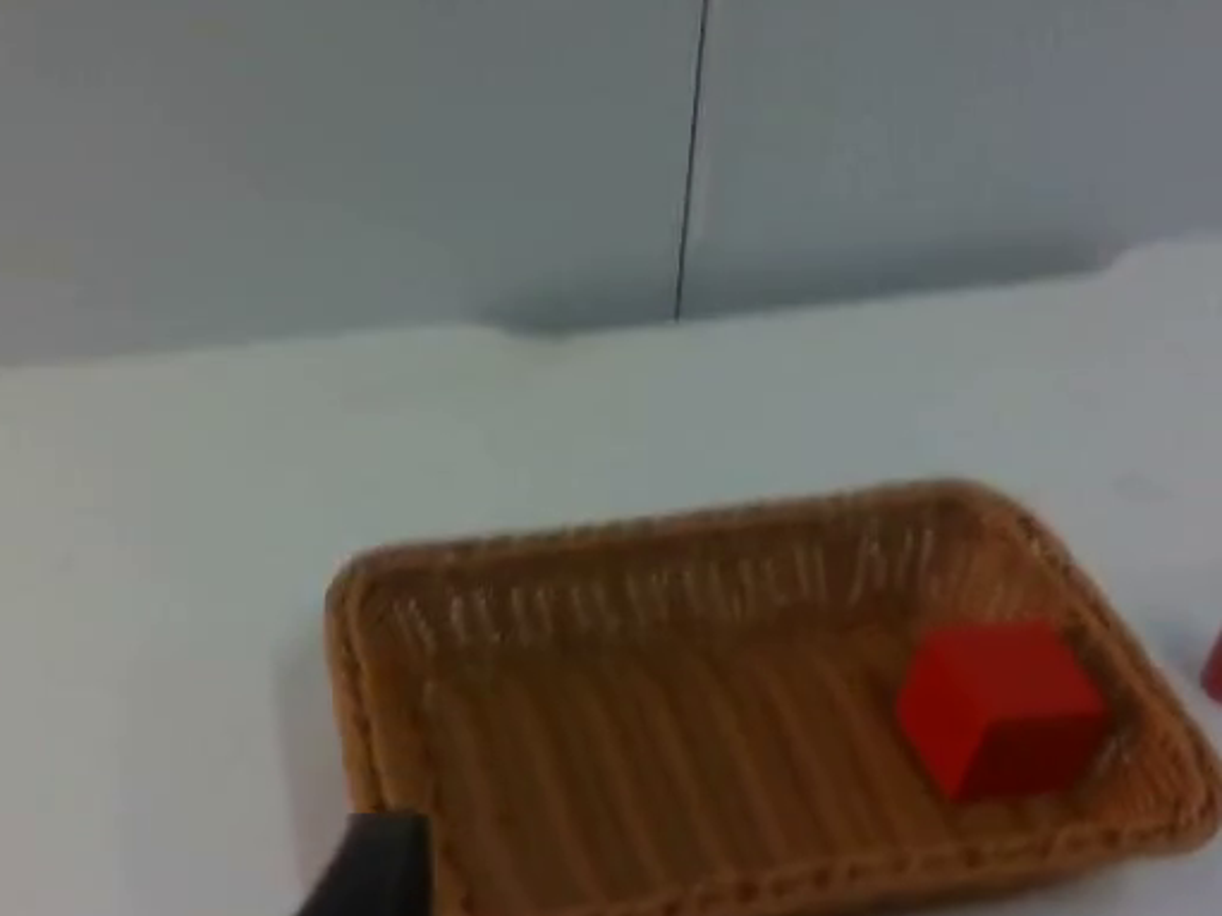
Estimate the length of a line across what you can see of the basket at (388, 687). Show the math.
True size ~ 30.3 cm
Opposite edges: (348, 773), (1160, 674)
Apparent size = sqrt((1160 - 348)**2 + (773 - 674)**2) = 818 px
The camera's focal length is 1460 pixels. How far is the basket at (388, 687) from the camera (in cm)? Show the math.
Depth = focal length * true size / apparent size = 1460 * 30.3 / 818 = 54.1 cm
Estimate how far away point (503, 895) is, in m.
0.539
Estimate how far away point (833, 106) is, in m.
0.824
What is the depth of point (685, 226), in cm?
86.2
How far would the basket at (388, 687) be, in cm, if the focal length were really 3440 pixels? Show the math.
Depth = focal length * true size / apparent size = 3440 * 30.3 / 818 = 127.4 cm
